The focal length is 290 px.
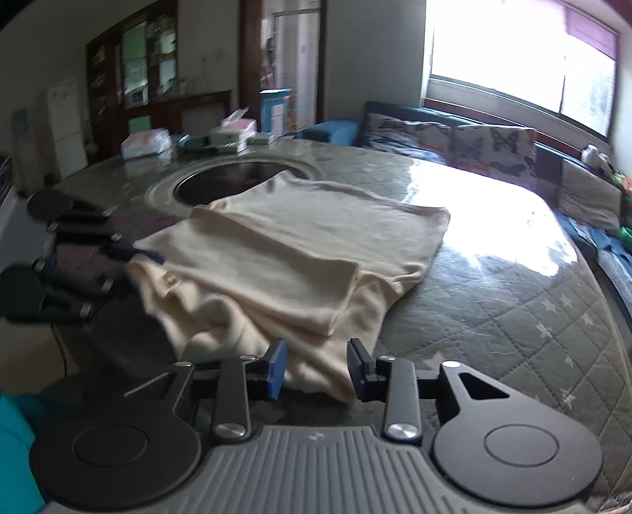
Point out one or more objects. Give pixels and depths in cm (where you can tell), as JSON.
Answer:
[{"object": "quilted table", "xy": [514, 301], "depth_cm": 24.9}, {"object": "round dark inset plate", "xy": [237, 183], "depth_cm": 47.6}, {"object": "cream garment", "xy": [300, 244]}]

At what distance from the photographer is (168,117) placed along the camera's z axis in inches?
86.98

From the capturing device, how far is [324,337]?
0.197 m

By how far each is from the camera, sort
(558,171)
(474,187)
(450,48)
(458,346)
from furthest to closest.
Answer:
1. (450,48)
2. (558,171)
3. (474,187)
4. (458,346)

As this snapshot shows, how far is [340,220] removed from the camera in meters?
0.353

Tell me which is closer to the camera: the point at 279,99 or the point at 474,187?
the point at 474,187

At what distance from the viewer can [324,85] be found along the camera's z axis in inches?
80.74

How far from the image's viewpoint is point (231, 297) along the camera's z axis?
8.72 inches

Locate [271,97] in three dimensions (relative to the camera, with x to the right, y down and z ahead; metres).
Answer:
(-0.536, -2.128, 3.055)

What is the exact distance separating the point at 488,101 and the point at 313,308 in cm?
290.1

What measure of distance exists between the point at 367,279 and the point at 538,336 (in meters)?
0.176

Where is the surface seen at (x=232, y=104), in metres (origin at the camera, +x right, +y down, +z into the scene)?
(-0.823, -1.659, 2.449)

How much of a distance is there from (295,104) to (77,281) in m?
4.883

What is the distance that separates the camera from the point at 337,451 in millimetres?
48

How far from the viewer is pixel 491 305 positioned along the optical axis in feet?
0.802

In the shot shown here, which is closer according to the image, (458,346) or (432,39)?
(458,346)

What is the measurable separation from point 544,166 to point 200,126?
120.49 inches

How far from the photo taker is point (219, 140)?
0.661 meters
